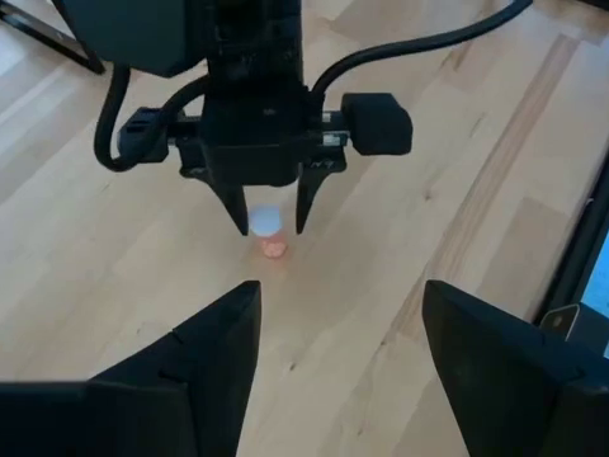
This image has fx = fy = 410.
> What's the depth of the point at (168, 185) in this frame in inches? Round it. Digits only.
16
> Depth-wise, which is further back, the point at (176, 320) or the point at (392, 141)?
point at (176, 320)
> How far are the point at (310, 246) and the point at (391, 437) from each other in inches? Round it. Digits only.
7
